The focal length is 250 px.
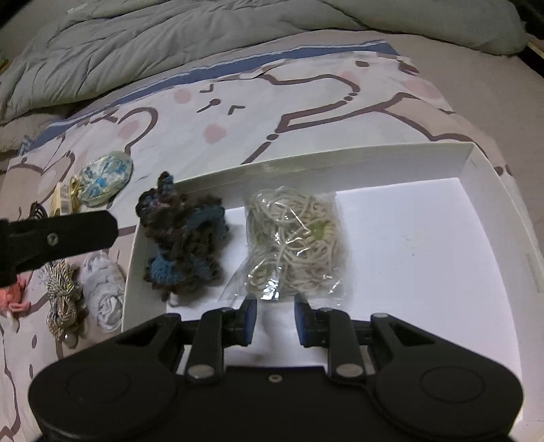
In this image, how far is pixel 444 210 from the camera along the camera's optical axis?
20.6cm

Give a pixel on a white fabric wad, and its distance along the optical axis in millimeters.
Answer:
(103, 288), 178 millimeters

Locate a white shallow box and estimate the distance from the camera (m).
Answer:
(493, 190), 0.167 m

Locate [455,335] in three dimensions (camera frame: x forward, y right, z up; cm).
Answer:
(15.5, 14.2, -8.0)

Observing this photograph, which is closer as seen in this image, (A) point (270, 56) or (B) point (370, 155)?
(B) point (370, 155)

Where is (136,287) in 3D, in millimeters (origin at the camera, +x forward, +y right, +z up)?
(173, -110, -40)

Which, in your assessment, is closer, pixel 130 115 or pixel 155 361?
pixel 155 361

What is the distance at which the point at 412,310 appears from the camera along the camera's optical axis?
17.2 centimetres

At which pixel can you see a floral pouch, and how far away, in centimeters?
(103,176), 25.9 centimeters

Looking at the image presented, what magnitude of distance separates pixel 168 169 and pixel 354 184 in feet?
0.712

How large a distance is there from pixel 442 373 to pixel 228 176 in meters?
0.200

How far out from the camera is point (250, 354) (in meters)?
0.177

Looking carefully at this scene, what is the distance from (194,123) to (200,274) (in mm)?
241

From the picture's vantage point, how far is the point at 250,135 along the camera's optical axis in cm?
29.0

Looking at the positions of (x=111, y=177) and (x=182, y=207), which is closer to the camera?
(x=182, y=207)

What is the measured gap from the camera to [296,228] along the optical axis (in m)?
0.168

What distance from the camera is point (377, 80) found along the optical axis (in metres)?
0.306

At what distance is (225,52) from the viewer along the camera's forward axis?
458 mm

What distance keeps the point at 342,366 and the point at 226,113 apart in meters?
0.343

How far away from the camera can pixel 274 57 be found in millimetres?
390
